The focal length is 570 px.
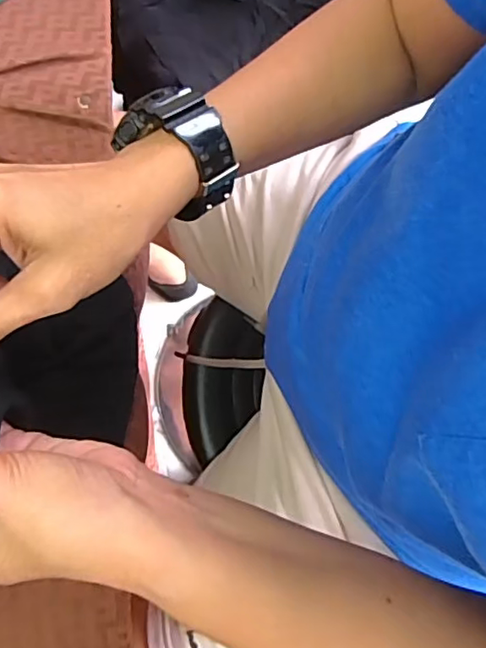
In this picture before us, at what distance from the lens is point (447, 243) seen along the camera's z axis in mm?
285

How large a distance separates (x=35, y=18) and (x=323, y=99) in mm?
295

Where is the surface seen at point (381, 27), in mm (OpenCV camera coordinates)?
(77, -173, 315)

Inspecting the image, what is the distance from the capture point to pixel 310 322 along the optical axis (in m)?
0.410

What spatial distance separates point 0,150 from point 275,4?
1.224 ft

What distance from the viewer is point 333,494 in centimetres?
48.7

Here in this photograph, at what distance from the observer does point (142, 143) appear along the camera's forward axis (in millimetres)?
274

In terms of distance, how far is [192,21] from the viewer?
602mm

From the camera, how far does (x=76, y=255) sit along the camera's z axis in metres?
0.239

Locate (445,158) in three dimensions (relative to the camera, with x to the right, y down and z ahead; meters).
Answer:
(0.090, -0.078, 0.260)

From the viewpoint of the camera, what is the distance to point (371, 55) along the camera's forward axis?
311 mm

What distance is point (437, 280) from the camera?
0.986 feet

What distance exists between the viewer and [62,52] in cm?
43.7

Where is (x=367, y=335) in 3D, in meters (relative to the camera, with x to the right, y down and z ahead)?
(0.069, 0.002, 0.346)
